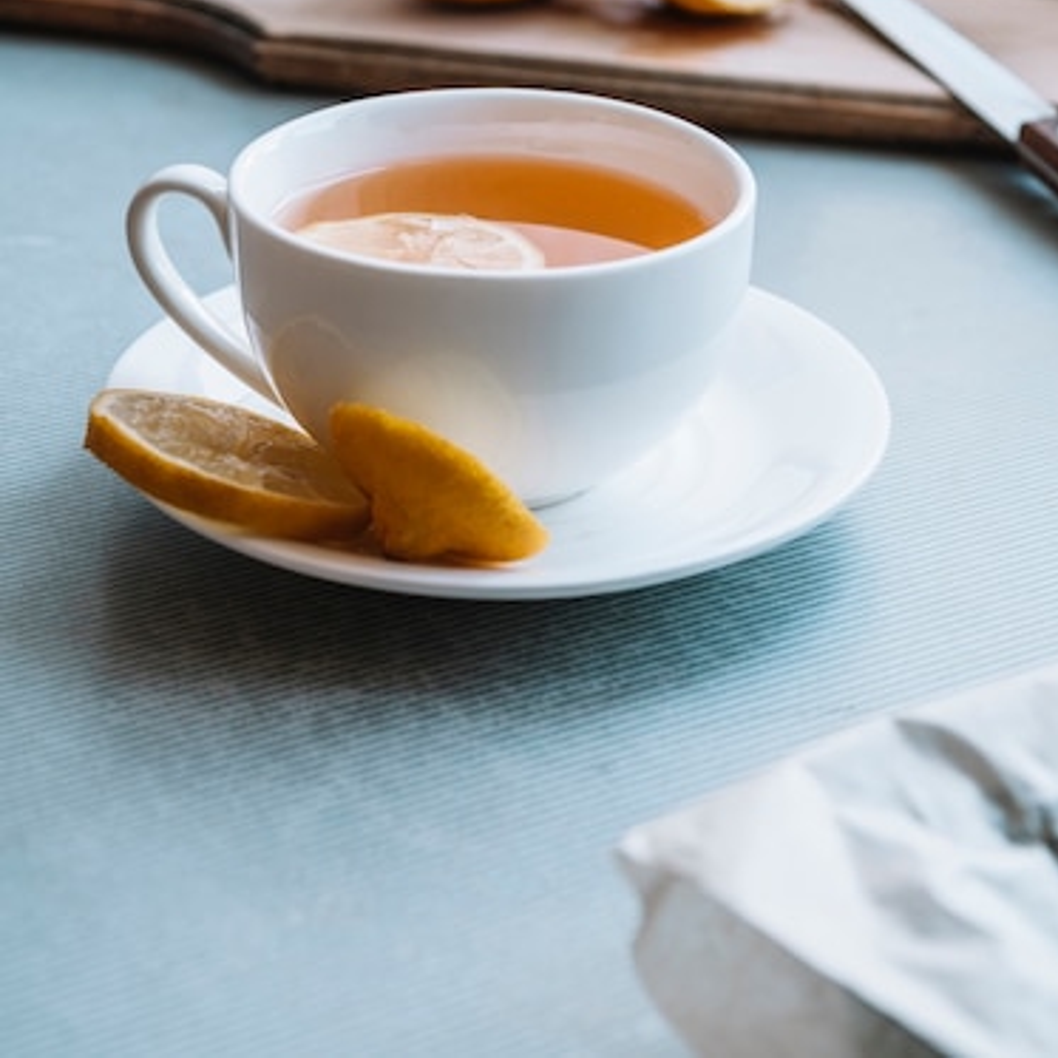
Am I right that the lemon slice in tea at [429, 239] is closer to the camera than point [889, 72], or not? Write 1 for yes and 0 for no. 1
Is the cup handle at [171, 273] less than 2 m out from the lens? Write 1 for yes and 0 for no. 1
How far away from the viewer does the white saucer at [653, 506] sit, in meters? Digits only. 0.696
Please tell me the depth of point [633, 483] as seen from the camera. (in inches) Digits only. 27.8
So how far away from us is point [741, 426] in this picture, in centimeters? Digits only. 72.6
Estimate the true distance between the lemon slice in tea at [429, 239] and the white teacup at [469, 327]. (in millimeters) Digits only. 38
